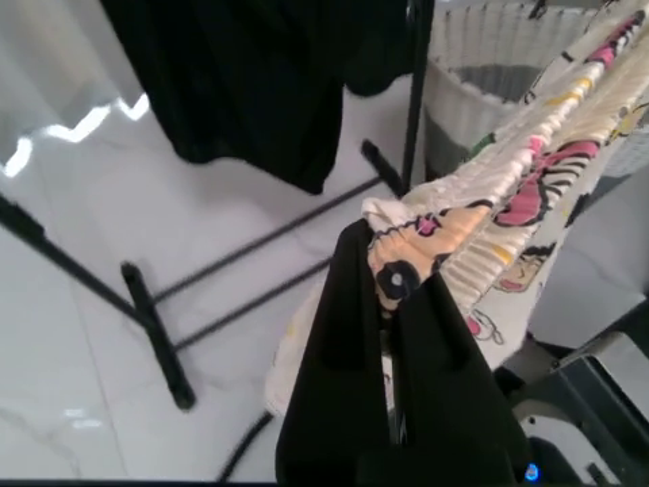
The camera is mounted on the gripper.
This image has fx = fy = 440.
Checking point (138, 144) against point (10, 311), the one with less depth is point (10, 311).
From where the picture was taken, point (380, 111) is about 132 centimeters away.
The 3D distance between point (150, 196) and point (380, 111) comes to 71 centimeters.
